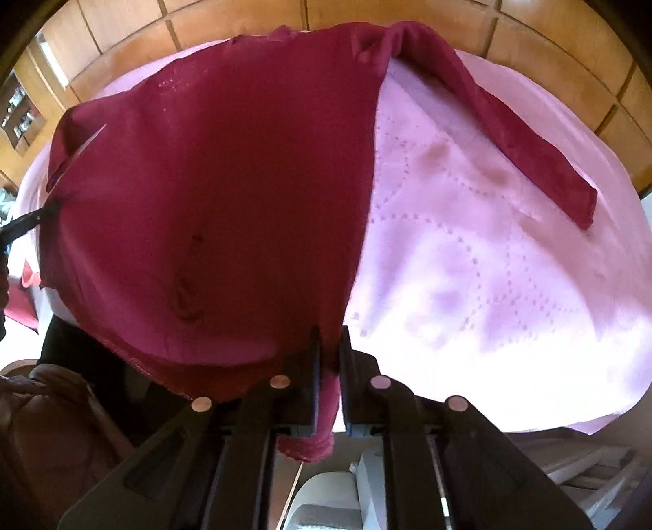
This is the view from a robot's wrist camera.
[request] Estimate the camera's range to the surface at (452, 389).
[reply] About 13.8 cm.
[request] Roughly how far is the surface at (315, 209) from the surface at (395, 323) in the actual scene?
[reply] About 8.9 cm.
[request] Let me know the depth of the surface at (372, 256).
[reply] About 15.2 cm.
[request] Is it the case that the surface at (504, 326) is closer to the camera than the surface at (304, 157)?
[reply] Yes.
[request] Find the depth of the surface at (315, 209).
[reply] About 16.3 cm.
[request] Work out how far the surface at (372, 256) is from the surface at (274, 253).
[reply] About 6.1 cm.
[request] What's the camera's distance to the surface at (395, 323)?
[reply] About 14.4 cm.
